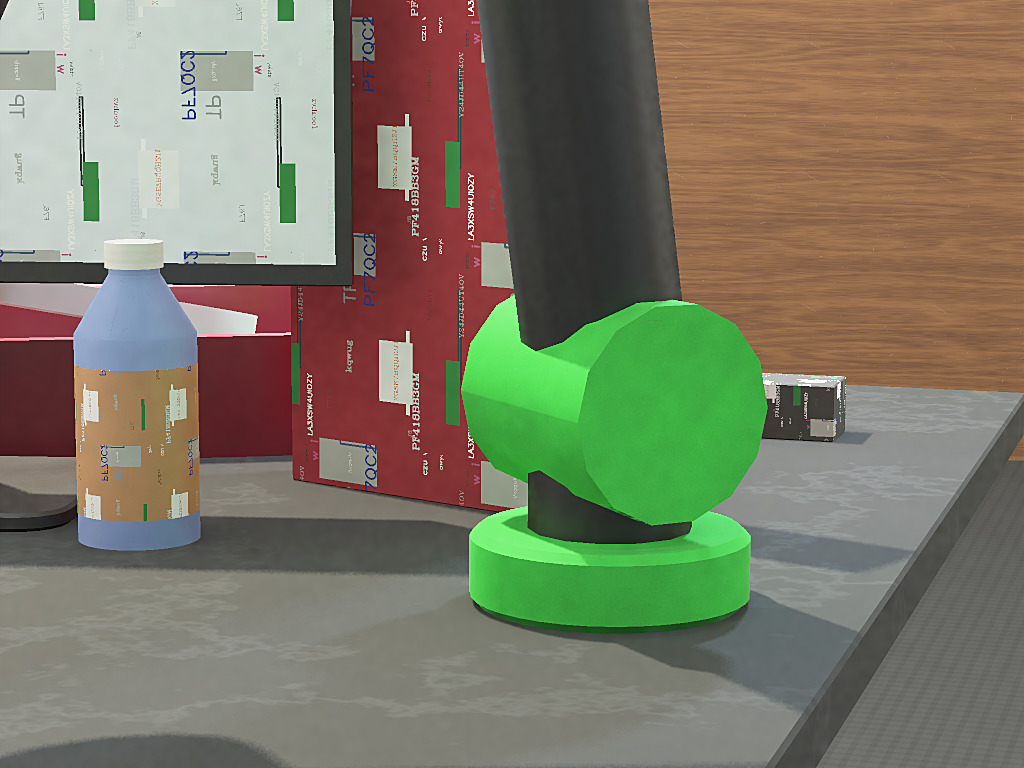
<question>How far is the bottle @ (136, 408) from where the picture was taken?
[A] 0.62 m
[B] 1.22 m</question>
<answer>[B]</answer>
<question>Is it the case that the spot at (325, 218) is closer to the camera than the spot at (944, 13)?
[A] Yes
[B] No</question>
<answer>[A]</answer>
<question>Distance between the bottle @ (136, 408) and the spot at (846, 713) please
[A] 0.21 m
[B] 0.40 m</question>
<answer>[B]</answer>
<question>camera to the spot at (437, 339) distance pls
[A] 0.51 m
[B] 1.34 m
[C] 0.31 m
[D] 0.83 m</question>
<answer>[B]</answer>
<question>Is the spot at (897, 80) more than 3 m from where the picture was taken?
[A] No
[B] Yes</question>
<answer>[B]</answer>
